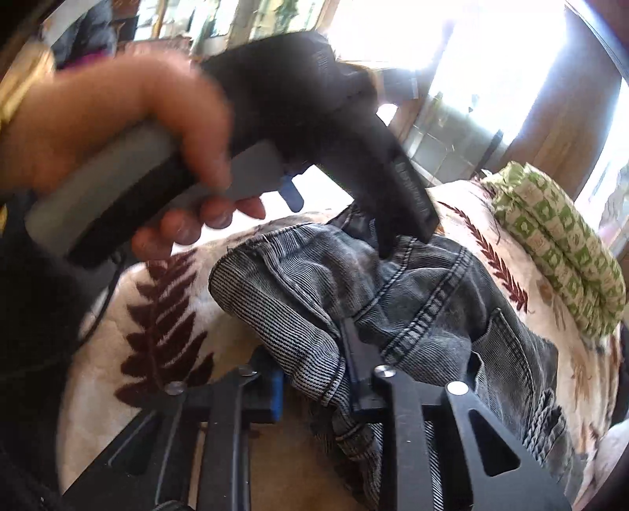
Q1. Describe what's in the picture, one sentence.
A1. A hand holds a dark gripper device over a crumpled grey denim garment on a cream, leaf-patterned cloth, with a green and white patterned cloth behind it and bright windows in the background.

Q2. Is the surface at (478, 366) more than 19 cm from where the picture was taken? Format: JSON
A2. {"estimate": false}

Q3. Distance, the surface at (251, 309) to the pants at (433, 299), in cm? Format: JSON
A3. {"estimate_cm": 10.9}

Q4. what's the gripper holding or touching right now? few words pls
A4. a grey denim garment

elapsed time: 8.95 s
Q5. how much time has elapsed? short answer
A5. 8.95 s

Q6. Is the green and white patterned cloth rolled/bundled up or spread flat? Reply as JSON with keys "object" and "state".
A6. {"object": "green and white patterned cloth", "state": "rolled/bundled up"}

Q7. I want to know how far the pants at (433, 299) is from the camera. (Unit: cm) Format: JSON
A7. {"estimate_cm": 13.7}

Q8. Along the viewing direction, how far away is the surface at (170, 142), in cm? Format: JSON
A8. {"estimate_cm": 6.7}

